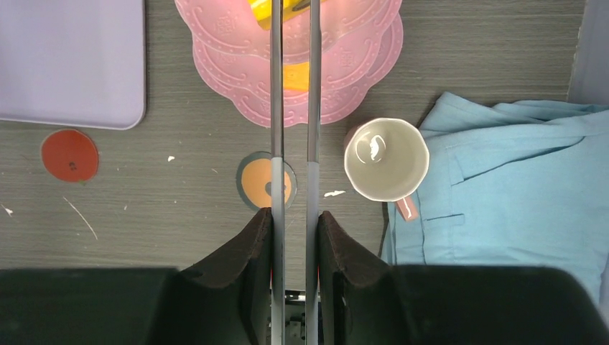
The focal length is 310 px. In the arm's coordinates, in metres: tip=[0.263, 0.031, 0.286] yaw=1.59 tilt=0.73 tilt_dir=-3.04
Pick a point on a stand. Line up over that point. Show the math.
Stand: pixel (359, 43)
Spot straight below the gripper: (313, 159)
Gap right in the picture ≈ 0.046 m
Gap up in the picture ≈ 0.119 m
Picture right, in the arm's axes = (cos(yaw), sin(yaw)) = (cos(1.59), sin(1.59)) = (-0.019, 1.000)
Picture up, in the arm's axes = (-sin(yaw), cos(yaw)) = (-1.000, -0.019)
Move = gap right * picture right + gap up * picture up = 0.046 * (-0.019, 1.000) + 0.119 * (-1.000, -0.019) = (-0.120, 0.044) m
Goal = tip + move = (0.263, 0.031) + (-0.120, 0.044) = (0.143, 0.075) m
Length of the move = sqrt((-0.120)^2 + 0.044^2) = 0.128 m
Lined up before the move (within 0.02 m)? 0.128 >= 0.02, so no
